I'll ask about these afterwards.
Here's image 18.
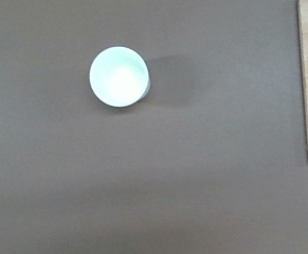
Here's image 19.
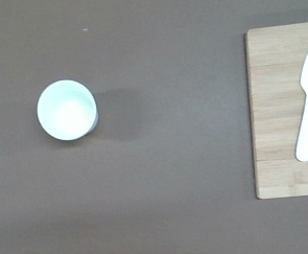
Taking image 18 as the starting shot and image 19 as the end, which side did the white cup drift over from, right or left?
right

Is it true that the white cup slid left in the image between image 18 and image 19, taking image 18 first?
yes

